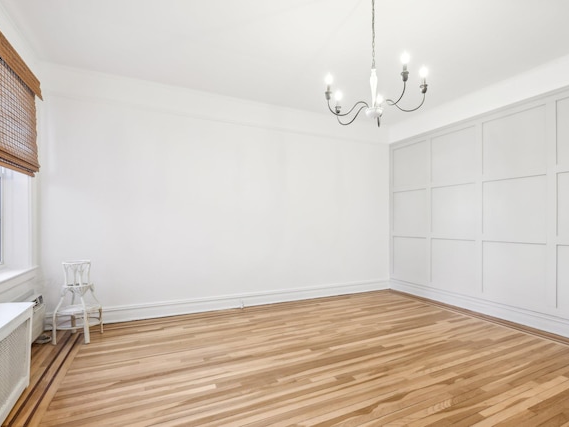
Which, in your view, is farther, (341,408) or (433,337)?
(433,337)

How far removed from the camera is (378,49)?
10.4 ft

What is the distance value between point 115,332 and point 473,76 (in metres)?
5.02

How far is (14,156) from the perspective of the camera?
2.83 meters

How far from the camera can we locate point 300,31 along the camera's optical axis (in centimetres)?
291

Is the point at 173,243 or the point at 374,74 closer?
the point at 374,74

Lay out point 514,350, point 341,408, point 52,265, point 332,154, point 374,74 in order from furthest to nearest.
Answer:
point 332,154 > point 52,265 > point 514,350 > point 374,74 > point 341,408

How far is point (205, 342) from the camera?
10.6 feet

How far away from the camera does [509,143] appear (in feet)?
12.5

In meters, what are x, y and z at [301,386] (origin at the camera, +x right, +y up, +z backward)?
(0.13, -1.27, -2.35)

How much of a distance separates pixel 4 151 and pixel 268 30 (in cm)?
241

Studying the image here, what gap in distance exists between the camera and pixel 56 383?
8.03 feet

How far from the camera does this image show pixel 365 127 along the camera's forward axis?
215 inches

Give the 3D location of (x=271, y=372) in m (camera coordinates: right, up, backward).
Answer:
(-0.10, -1.28, -2.58)

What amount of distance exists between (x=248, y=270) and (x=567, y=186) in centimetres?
391

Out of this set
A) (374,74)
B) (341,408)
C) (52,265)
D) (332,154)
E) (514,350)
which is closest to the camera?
(341,408)

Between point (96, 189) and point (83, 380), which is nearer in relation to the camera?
point (83, 380)

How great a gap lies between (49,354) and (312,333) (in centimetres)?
246

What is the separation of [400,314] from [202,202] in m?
3.00

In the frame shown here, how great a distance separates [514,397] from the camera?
2.14 meters

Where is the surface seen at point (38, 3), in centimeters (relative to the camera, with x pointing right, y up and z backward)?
(-197, 169, -266)

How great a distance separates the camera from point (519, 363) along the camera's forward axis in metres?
2.65

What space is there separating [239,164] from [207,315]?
6.81 feet
